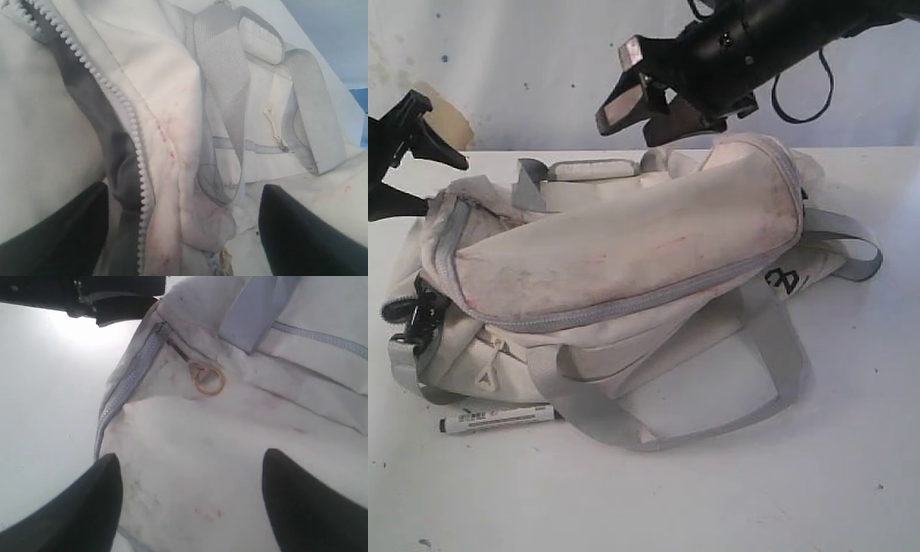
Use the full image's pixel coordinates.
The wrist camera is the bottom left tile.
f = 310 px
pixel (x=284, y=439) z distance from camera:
9.5 in.
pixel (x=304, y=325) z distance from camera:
10.4 in.
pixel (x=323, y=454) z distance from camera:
8.6 in.
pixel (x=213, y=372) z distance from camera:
11.7 in.
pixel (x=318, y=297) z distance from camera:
10.4 in.
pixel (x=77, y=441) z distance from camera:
20.0 in.
